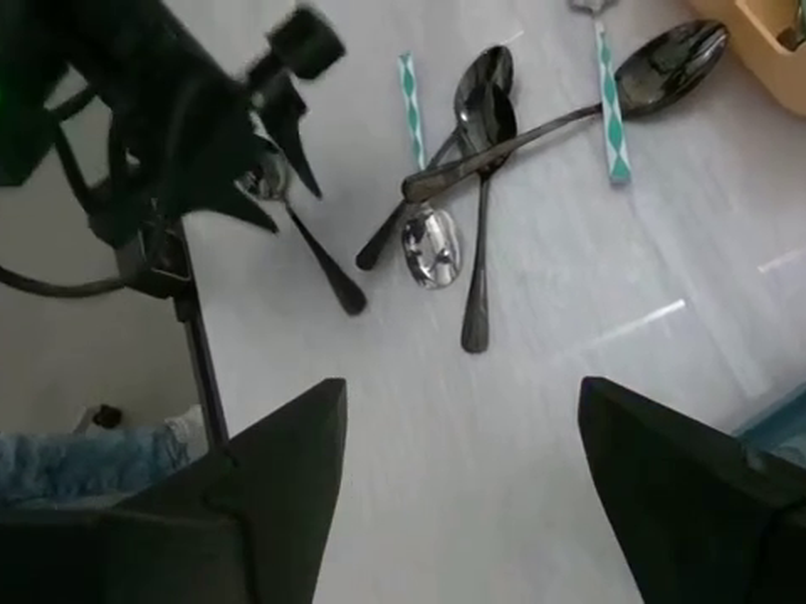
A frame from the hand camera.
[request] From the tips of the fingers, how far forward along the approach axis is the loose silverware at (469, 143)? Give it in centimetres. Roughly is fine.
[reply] Approximately 27 cm.
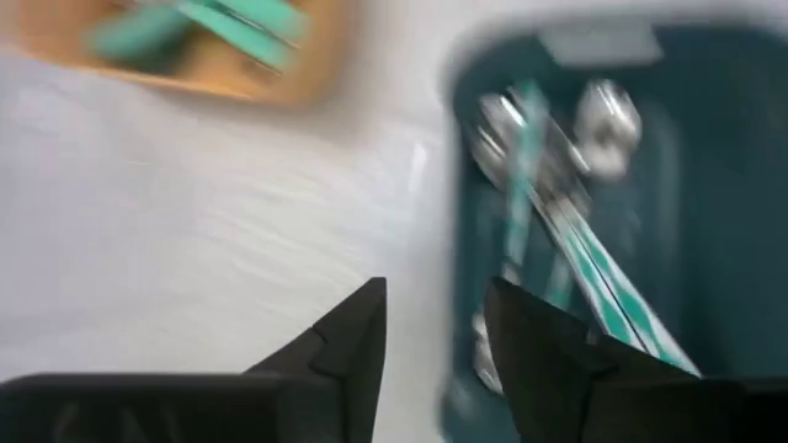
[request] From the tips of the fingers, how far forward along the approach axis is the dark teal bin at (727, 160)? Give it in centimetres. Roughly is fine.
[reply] Approximately 9 cm.
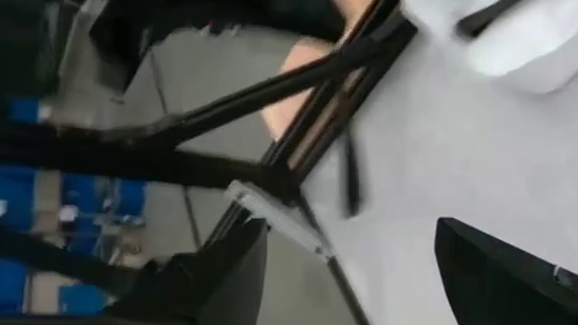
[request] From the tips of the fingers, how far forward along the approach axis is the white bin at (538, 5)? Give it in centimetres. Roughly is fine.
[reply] Approximately 26 cm.
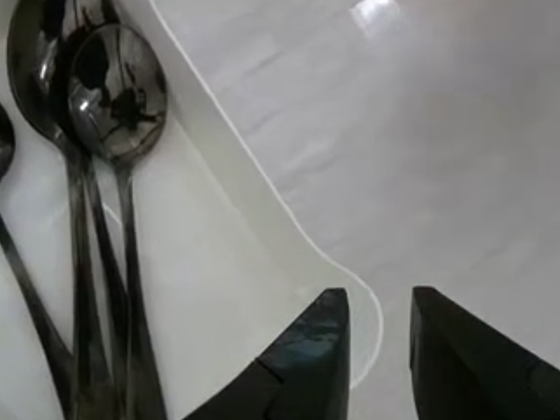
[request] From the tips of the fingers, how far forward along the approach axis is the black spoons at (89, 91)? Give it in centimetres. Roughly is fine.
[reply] Approximately 12 cm.
